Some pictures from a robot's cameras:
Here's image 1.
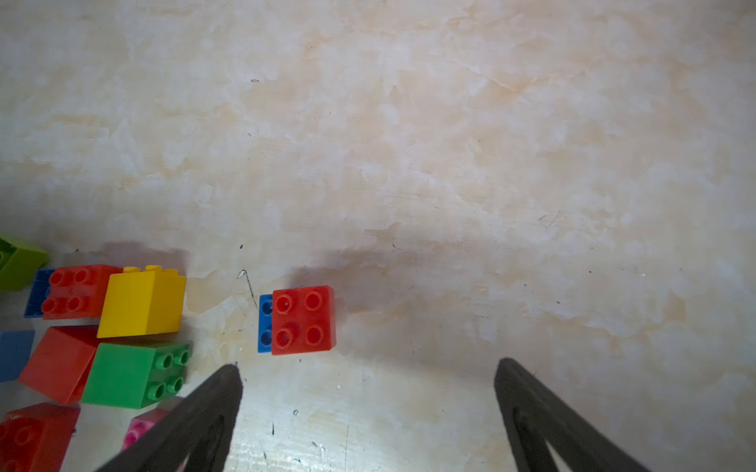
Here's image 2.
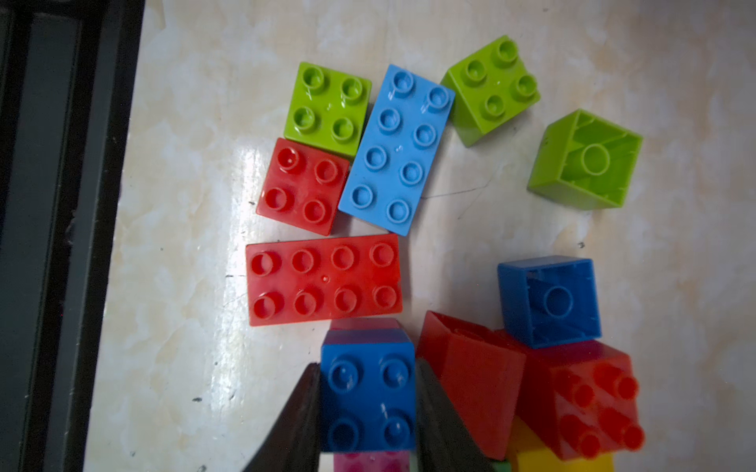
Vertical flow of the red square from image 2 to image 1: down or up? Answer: Down
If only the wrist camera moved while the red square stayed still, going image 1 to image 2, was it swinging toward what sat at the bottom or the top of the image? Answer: The bottom
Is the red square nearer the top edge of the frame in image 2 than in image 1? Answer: Yes
